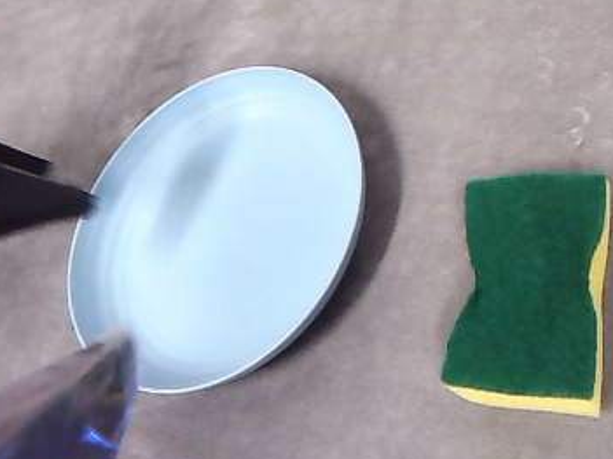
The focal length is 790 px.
### Not the length, the width: how wide is the sponge? Roughly is fine. Answer in a sentence.
It's about 0.06 metres across.

### Which is nearer in depth, the plate or the sponge? Answer in a sentence.
The sponge is nearer the lens.

### From the image, estimate how long the sponge really is. Roughly is fine. Tell me briefly.
0.10 metres end to end.

